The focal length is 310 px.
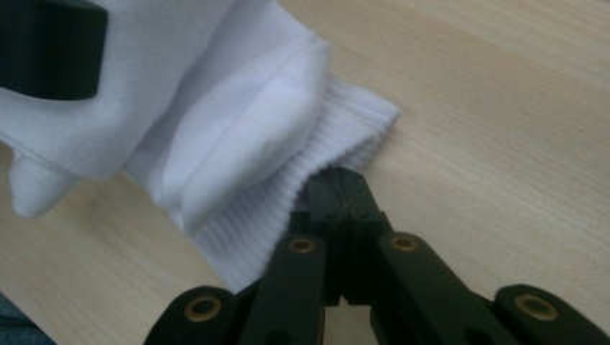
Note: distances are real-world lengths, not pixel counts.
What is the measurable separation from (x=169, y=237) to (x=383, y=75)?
0.352 ft

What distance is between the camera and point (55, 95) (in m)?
0.069

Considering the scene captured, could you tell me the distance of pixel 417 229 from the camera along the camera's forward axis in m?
0.113

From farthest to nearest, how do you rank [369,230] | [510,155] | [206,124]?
[510,155] → [206,124] → [369,230]

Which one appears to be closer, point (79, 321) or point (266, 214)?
point (266, 214)

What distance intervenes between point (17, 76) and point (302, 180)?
0.069 metres

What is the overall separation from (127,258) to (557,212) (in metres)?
0.162

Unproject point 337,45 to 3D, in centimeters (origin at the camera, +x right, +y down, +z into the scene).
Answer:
(1.3, -5.2, 12.8)

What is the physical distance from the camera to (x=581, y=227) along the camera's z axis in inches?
4.18

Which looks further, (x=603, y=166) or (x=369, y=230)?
(x=603, y=166)

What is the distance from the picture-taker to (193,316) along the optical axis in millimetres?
51

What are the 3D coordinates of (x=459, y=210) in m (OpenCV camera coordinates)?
(0.056, 0.014, 0.112)

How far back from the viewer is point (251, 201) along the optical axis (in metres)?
0.098

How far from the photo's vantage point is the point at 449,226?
0.111 meters

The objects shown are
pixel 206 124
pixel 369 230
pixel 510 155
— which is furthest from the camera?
pixel 510 155

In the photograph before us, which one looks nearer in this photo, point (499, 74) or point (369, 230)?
point (369, 230)

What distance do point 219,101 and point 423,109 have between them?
0.076 metres

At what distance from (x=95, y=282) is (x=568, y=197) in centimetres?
18.1

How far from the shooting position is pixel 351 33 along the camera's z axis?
128 millimetres

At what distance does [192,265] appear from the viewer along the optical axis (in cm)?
11.0

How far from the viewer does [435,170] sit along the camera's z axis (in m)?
0.115

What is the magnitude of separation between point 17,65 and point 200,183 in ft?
0.146

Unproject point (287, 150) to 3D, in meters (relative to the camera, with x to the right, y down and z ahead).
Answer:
(-0.005, -0.006, 0.089)
